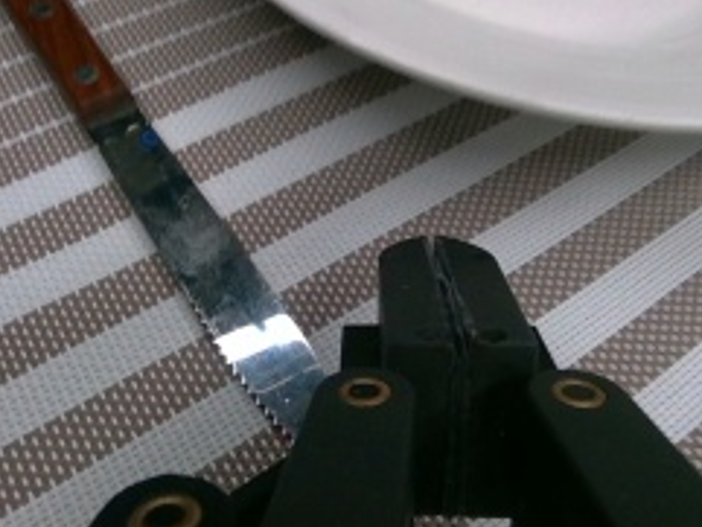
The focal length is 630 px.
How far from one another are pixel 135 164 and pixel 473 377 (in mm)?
99

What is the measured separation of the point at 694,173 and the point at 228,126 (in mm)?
113

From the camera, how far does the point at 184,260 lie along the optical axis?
0.132 m

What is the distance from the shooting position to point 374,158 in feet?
0.487

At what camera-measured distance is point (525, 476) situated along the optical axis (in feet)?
0.235

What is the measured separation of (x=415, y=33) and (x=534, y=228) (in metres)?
0.050

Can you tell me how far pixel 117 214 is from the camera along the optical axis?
0.140 meters

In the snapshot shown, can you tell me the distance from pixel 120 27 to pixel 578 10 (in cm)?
12.2

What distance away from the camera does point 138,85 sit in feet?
0.521

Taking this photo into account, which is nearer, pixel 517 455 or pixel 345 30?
pixel 517 455

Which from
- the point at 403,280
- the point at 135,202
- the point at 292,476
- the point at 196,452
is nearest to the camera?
the point at 292,476

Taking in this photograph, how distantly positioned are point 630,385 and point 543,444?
0.066m

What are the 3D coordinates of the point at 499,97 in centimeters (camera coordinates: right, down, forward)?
(2.7, -3.0, 11.1)

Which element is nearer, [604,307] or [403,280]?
[403,280]

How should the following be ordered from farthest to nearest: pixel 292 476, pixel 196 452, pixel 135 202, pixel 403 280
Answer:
pixel 135 202
pixel 196 452
pixel 403 280
pixel 292 476

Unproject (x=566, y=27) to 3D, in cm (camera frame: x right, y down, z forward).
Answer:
(5.6, -6.2, 16.1)

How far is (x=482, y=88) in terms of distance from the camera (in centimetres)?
11.1

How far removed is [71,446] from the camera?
0.381 feet

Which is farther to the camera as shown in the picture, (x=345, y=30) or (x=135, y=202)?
(x=135, y=202)

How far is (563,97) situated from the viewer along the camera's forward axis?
11.2cm

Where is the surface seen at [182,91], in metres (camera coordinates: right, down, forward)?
(-0.042, -0.043, 0.158)

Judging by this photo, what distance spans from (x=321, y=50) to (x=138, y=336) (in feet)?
0.287

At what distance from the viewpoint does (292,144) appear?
0.150m
